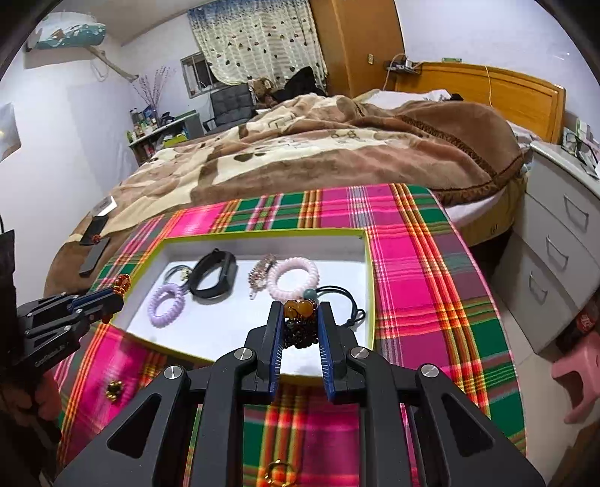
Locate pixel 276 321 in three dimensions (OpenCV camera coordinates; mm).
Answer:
(-9, 31, 98)

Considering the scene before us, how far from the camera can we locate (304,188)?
21.06 inches

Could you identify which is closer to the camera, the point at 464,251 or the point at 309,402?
the point at 309,402

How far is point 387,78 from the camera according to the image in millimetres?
1388

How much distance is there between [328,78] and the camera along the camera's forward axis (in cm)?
192.0

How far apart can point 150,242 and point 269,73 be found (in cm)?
246.3

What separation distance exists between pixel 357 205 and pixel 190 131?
234.8 centimetres

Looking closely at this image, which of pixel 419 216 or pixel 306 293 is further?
pixel 419 216

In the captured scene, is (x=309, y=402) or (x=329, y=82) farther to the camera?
(x=329, y=82)

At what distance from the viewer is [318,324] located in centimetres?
10.7

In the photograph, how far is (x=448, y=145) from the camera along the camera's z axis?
0.536 metres

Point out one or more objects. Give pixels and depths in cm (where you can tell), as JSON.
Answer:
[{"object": "brown blanket", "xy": [318, 150], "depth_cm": 69.1}, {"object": "small gold ring", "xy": [277, 470]}, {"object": "round charm", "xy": [339, 296], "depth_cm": 21.4}, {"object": "dark bead bracelet", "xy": [300, 332]}]

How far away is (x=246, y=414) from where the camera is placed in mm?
142

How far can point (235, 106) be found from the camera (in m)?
2.034

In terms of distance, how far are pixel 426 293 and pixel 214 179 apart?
0.700 meters

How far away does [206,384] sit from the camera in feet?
0.207

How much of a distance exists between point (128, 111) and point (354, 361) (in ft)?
9.752

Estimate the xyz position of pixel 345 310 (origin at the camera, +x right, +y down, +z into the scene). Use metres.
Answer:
(0.043, 0.053, 0.200)
